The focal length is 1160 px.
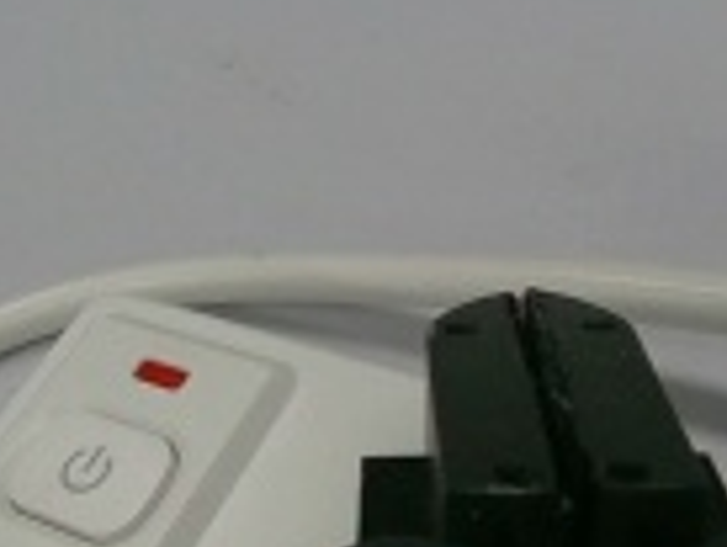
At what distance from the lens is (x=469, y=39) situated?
0.663ft

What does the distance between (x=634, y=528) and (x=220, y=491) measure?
0.181 feet

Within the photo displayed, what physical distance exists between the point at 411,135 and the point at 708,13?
5.5cm

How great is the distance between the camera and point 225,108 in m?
0.204

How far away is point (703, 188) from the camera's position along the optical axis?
16.5cm

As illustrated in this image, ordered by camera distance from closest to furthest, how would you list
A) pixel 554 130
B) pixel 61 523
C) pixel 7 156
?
pixel 61 523
pixel 554 130
pixel 7 156

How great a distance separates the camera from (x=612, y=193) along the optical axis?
169 mm

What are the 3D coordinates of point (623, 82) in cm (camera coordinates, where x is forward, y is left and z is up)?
(18.6, -4.2, 3.1)

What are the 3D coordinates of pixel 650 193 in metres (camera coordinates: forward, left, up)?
(0.167, -0.042, 0.012)

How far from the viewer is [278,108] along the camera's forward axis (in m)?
0.201

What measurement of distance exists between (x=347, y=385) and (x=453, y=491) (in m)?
0.049

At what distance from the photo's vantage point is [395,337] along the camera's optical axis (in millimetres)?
158

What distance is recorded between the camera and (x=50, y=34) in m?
0.234

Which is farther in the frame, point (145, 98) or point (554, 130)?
point (145, 98)

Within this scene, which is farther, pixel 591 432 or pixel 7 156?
pixel 7 156

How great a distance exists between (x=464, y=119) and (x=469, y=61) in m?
0.016

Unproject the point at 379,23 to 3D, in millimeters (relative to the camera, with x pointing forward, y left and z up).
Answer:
(211, -3, 45)

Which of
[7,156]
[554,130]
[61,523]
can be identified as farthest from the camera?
[7,156]

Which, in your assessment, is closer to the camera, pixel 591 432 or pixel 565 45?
pixel 591 432

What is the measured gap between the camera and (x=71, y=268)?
0.184 m

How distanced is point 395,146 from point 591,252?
0.134 ft

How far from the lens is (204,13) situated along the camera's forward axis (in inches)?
8.93
